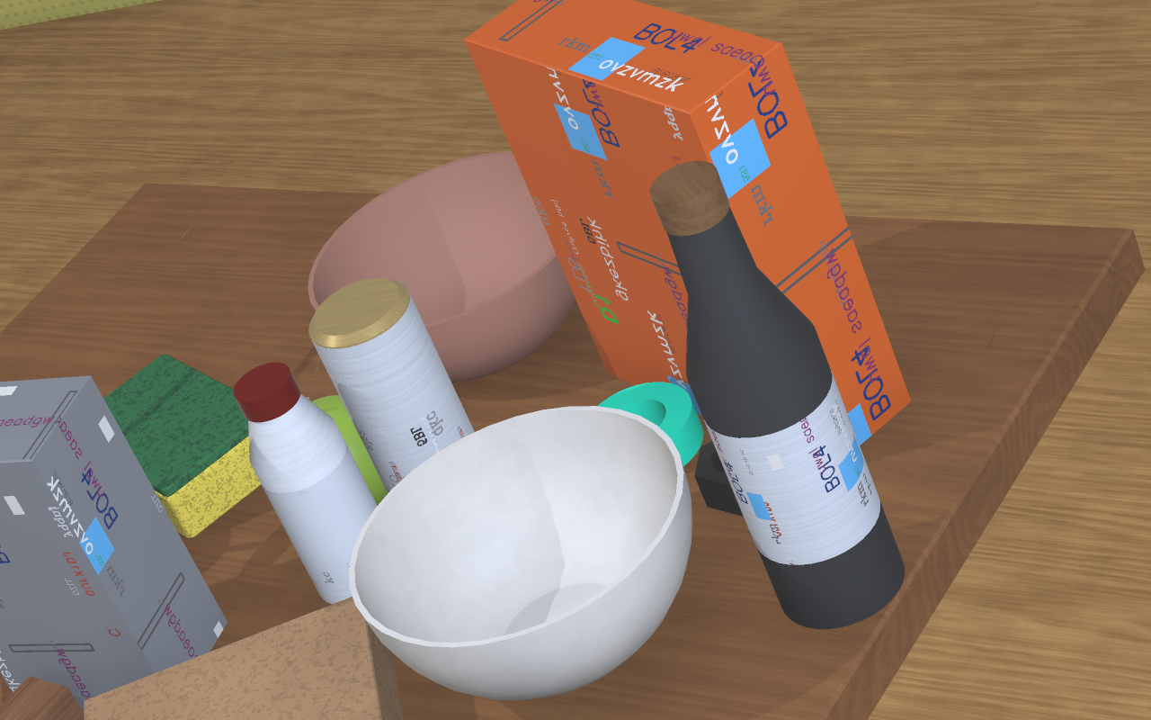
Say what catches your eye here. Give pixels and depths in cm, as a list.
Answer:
- box [646, 116]: 135.1 cm

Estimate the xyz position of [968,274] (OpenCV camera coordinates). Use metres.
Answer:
(0.203, -0.044, 1.524)

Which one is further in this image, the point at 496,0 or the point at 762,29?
the point at 496,0

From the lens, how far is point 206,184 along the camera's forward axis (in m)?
3.861

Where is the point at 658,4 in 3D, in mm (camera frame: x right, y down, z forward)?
(107, -460, 3821)

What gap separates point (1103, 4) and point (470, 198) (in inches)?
75.77

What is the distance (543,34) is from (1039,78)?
6.622 ft

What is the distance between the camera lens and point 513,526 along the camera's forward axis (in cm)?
144.3

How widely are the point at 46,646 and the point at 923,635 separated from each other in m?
1.353

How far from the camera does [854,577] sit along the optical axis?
132.7 centimetres

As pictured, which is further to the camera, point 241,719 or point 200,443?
point 200,443

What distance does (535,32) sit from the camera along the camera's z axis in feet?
4.688

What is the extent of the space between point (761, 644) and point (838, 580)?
5.2cm

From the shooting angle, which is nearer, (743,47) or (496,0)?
(743,47)

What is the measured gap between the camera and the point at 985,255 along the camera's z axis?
153.3 cm

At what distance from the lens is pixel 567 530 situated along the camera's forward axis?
1.439 metres

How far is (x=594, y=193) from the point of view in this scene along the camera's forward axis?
1443 millimetres

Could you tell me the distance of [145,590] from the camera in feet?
4.747
